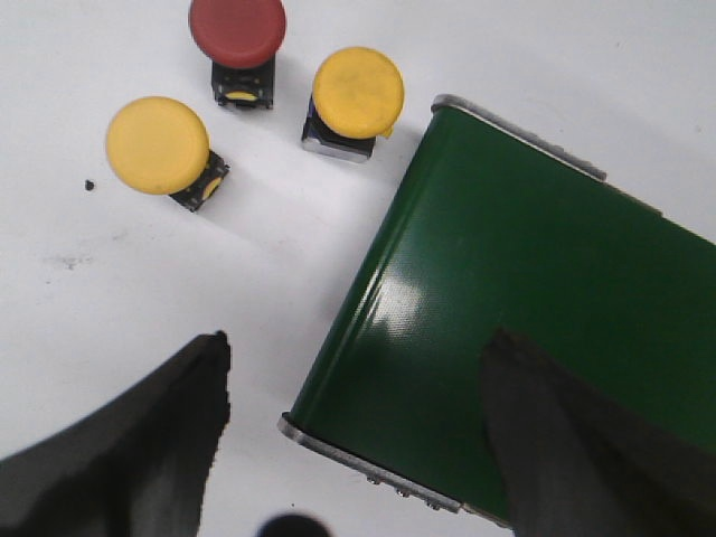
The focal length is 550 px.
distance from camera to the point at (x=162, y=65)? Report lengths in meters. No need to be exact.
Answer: 0.29 m
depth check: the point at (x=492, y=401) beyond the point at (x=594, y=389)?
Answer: yes
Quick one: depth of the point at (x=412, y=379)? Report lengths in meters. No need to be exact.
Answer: 0.23 m
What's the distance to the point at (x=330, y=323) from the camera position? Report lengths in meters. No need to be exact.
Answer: 0.30 m
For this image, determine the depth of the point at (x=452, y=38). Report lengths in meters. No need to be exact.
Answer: 0.31 m
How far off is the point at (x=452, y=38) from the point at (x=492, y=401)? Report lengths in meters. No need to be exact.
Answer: 0.25 m
